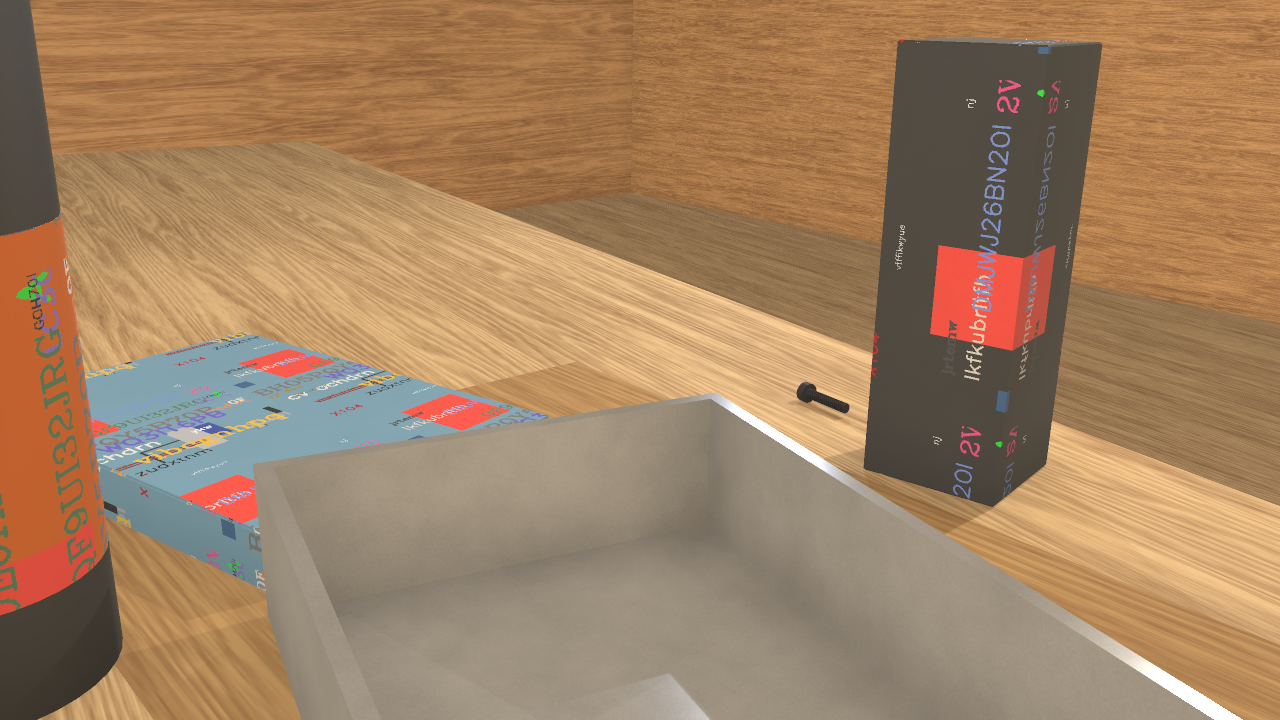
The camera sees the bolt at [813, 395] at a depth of 25.4 inches.
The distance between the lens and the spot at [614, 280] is 36.6 inches.
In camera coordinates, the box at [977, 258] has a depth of 19.6 inches.
